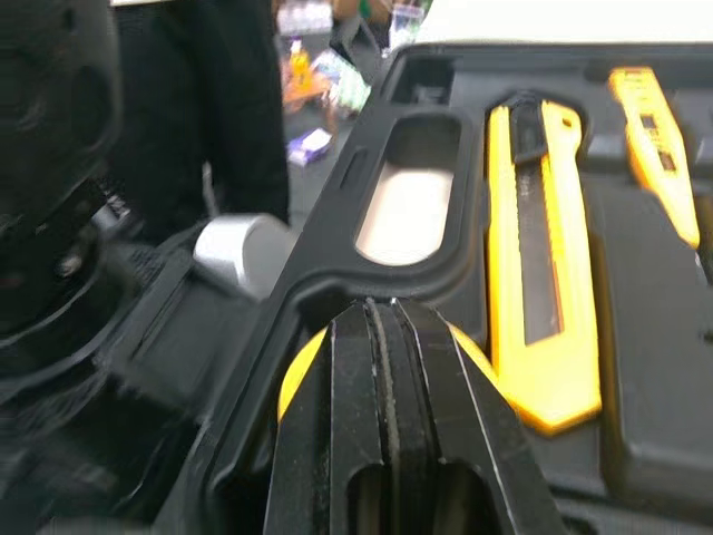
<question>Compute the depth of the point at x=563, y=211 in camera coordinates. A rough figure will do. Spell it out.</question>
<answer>one hundred twenty-nine millimetres</answer>
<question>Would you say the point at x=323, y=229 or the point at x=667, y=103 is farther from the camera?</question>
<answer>the point at x=667, y=103</answer>
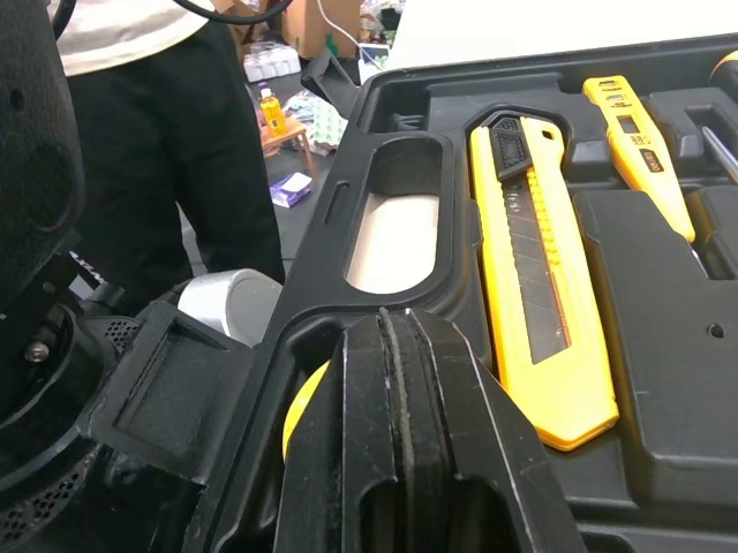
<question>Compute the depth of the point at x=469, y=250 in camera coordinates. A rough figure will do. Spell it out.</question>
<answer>one hundred thirty-one millimetres</answer>
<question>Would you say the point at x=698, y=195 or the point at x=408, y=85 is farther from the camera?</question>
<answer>the point at x=408, y=85</answer>
